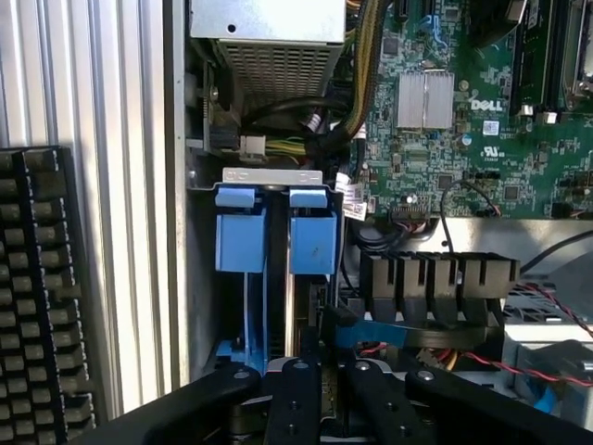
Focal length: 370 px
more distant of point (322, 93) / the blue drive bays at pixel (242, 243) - Point (322, 93)
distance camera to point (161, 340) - 343 mm
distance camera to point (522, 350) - 235 mm
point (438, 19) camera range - 289 mm
